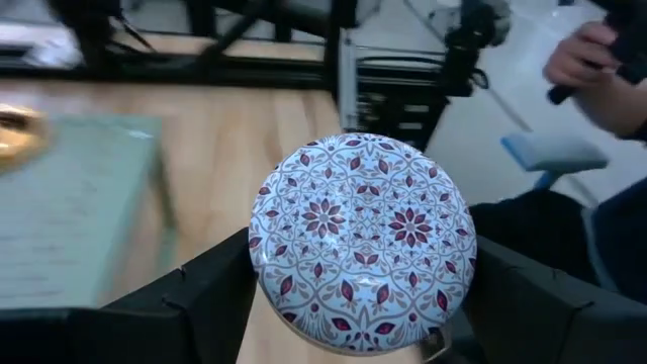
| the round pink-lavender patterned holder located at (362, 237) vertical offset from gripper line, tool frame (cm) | up: 1.4 |
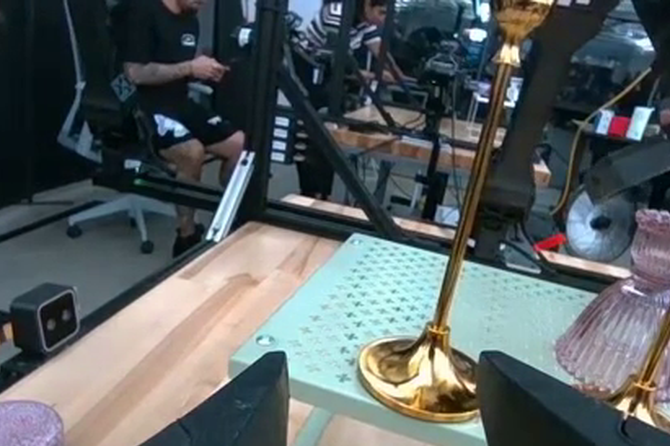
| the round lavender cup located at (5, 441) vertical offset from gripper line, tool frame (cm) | down: 13.6 |
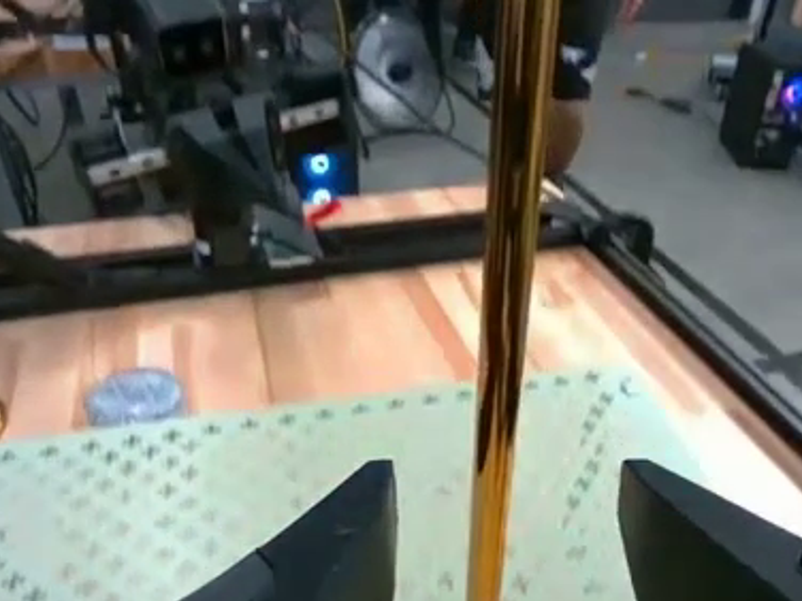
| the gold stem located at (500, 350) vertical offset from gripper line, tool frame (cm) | up: 2.5 |
